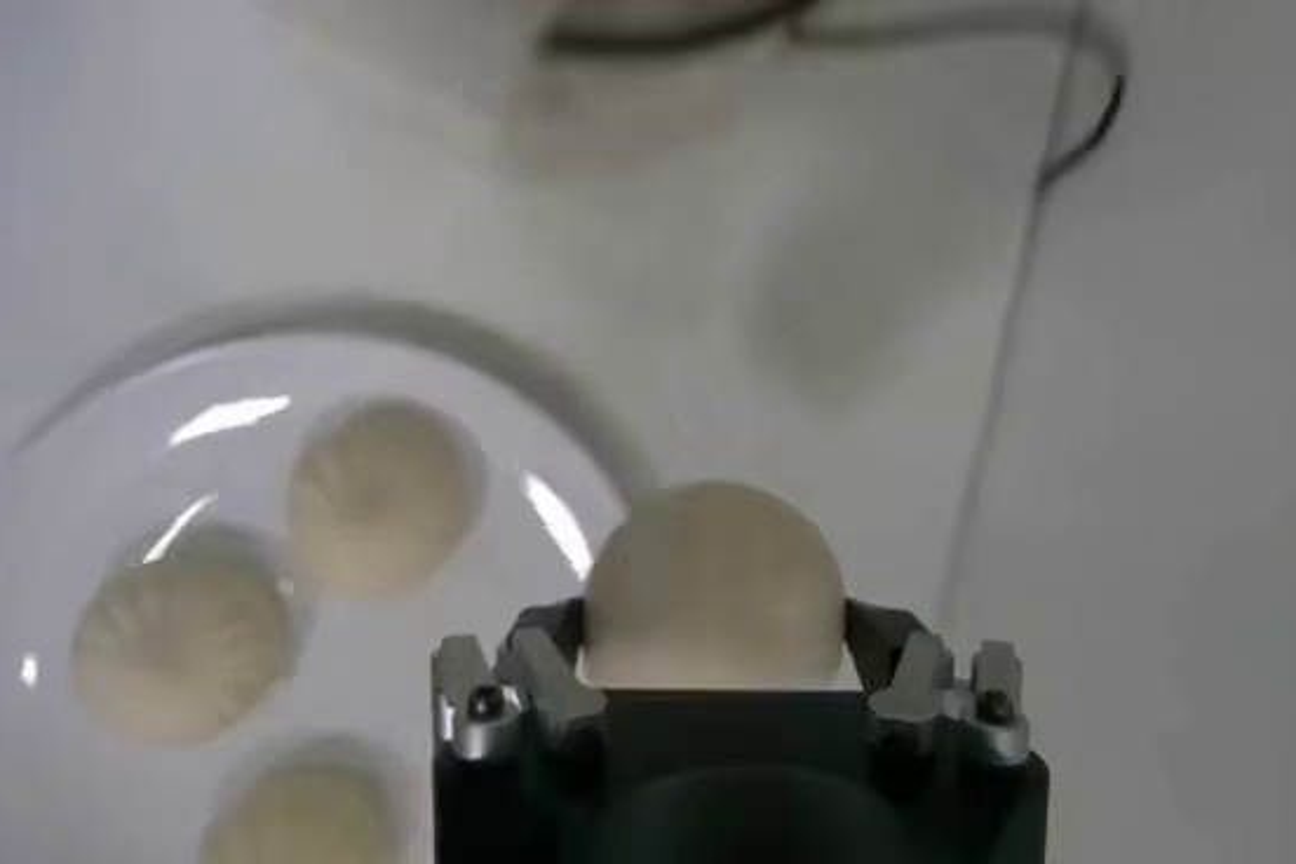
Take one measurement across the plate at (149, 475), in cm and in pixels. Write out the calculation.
Physical size ≈ 21.9 cm
Opposite edges: (271, 336), (271, 764)
Size in pixels = 764 − 336 = 428 px
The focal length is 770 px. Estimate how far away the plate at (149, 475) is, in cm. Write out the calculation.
Distance from the camera = focal length × physical size / size in pixels = 770 × 21.9 / 428 = 39.4 cm
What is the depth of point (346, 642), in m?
0.402
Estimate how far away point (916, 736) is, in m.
0.146
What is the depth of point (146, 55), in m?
0.380
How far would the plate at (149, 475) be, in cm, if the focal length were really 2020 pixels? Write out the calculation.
Distance from the camera = focal length × physical size / size in pixels = 2020 × 21.9 / 428 = 103.4 cm
